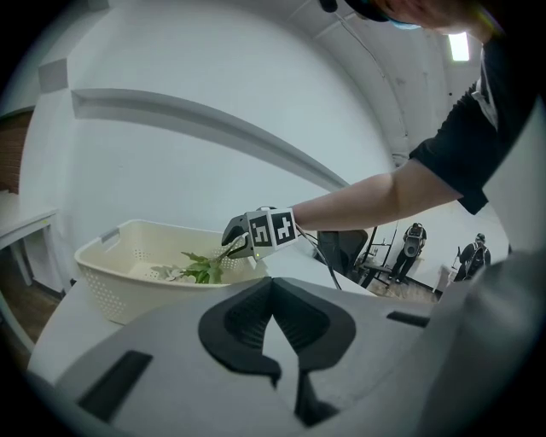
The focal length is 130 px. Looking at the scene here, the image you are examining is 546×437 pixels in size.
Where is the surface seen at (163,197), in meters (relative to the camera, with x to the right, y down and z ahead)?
(-0.698, -0.127, 0.668)

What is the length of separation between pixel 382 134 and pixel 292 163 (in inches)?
110.78

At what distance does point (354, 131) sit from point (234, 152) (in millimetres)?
1641

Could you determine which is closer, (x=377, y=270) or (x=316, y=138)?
(x=377, y=270)

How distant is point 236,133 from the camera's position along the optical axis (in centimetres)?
81.4

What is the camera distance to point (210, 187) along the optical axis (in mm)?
815

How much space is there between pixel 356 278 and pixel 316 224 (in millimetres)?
1293

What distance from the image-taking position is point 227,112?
24.33 inches

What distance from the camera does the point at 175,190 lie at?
2.295 ft

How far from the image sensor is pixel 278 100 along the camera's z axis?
76.4 cm

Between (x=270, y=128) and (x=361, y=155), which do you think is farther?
(x=361, y=155)

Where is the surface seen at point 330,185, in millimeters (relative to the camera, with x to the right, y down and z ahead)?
(712, -397, 1501)

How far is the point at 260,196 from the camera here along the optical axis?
103.3 centimetres

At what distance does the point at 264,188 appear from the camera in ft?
3.403

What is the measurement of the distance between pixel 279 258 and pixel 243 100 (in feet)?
3.262

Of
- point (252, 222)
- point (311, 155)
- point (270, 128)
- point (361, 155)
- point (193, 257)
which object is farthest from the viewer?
point (361, 155)

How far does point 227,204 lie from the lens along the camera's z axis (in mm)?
905

